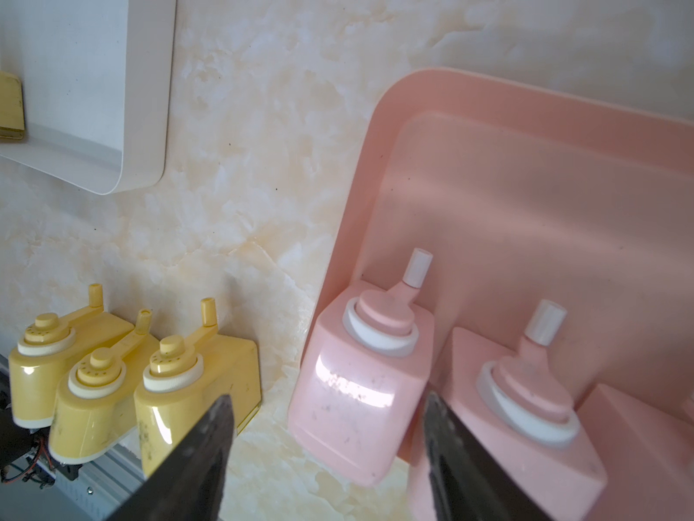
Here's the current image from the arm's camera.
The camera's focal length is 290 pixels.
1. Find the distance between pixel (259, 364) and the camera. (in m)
That's 0.244 m.
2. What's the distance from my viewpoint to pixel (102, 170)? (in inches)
Its depth is about 9.9 in.
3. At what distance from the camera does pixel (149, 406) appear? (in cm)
That's 16.7 cm.
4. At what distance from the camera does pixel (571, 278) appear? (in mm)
Somewhere near 163 mm.
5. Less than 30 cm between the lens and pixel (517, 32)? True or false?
True
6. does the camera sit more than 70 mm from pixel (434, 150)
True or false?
True
